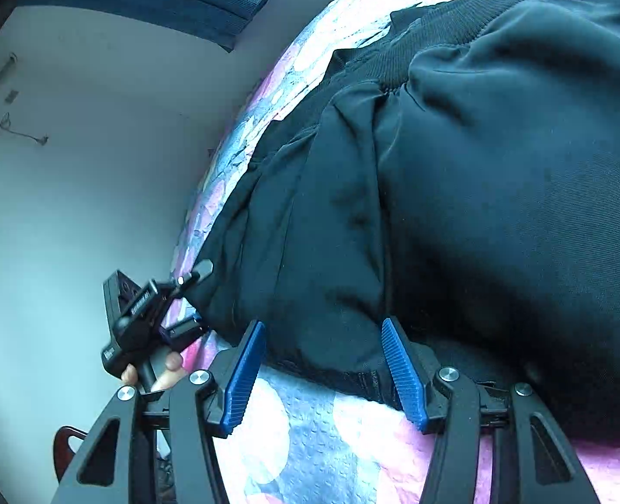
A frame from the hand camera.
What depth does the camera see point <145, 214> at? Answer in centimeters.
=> Around 96 cm.
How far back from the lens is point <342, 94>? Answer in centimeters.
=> Around 15 cm.
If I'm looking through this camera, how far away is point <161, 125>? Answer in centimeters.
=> Around 100 cm.
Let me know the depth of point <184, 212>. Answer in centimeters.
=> Around 107 cm.
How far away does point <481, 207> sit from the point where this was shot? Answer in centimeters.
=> Around 7 cm.
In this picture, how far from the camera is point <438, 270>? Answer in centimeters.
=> Around 9 cm.
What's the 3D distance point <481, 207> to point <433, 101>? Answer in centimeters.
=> Around 5 cm.
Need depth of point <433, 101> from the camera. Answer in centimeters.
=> Around 9 cm.
